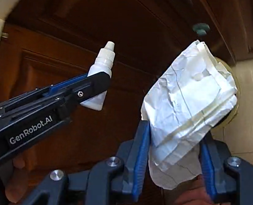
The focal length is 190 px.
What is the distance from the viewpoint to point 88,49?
530 mm

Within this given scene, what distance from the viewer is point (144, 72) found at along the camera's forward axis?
772 mm

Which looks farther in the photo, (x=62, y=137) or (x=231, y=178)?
(x=62, y=137)

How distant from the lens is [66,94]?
146 mm

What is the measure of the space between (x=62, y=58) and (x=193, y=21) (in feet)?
1.088

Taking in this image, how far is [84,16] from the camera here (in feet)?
1.124

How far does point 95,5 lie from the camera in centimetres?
30.4

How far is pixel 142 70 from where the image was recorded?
2.482ft

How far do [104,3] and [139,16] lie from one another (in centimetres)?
7.9

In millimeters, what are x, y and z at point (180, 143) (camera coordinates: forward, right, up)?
(106, 31, -24)

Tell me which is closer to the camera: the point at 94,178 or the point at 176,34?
the point at 94,178

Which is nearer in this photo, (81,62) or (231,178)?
(231,178)

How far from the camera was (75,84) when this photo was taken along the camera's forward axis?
0.165m

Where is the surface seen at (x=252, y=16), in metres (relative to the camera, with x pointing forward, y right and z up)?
(0.312, 0.267, 0.186)

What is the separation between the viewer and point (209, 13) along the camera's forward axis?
0.299 metres

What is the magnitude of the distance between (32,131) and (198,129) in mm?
99

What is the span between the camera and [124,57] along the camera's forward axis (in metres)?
0.600

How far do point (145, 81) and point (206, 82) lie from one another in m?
0.677

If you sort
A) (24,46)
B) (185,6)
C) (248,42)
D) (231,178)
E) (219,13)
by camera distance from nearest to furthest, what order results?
1. (231,178)
2. (185,6)
3. (219,13)
4. (24,46)
5. (248,42)

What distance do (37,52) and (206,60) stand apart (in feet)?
1.331

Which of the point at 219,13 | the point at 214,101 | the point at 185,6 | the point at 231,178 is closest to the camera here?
the point at 231,178

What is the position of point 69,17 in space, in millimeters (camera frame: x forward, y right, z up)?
(346, -123, 165)

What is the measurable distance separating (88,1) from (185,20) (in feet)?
0.631
